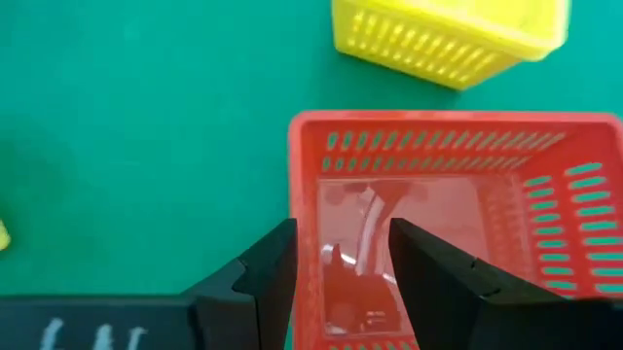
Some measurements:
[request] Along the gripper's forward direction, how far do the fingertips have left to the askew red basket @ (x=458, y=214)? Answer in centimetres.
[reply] 6.5
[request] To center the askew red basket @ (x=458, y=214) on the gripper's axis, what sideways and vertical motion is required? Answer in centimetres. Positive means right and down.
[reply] 7.2, 2.7
